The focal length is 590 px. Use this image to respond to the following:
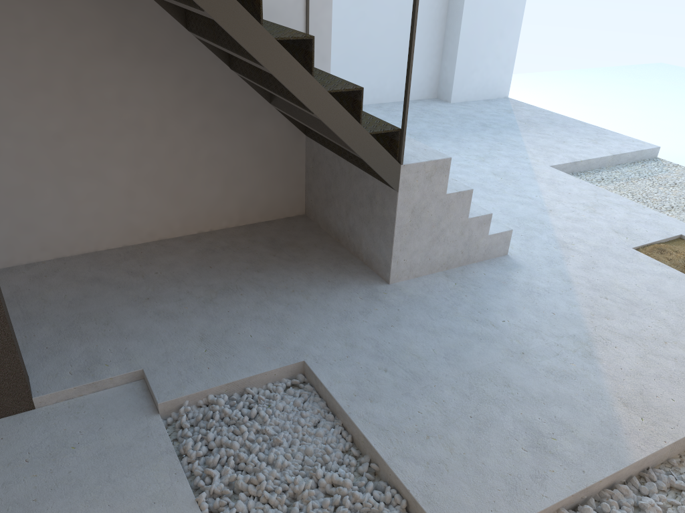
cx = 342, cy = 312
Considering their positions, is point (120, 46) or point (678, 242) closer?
point (120, 46)

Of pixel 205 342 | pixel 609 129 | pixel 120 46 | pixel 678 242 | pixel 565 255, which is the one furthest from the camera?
pixel 609 129

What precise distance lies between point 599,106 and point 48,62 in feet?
34.1

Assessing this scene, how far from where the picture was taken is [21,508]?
2148mm

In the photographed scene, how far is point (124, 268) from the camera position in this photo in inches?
140

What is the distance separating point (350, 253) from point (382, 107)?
13.0ft

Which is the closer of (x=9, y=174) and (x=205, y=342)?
(x=205, y=342)

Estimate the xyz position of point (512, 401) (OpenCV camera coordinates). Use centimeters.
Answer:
(77, 41, 267)

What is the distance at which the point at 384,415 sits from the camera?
2554mm

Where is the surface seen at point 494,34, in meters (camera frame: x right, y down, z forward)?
(1.87, -3.44, 7.30)

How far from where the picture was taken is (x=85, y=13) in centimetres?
307

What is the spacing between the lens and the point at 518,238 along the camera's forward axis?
4141 millimetres

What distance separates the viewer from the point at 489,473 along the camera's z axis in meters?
2.30

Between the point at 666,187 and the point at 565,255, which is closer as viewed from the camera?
the point at 565,255

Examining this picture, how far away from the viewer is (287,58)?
255 cm

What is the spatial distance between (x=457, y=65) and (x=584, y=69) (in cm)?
866

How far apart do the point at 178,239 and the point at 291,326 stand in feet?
4.19

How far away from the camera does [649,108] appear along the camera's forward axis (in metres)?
11.0

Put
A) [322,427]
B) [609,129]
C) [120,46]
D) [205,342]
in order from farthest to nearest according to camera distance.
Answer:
1. [609,129]
2. [120,46]
3. [205,342]
4. [322,427]

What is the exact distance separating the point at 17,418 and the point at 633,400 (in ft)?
8.98

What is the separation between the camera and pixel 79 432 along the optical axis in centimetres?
248

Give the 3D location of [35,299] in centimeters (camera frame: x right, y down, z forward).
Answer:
(-167, -7, 322)

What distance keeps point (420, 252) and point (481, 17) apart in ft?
16.2
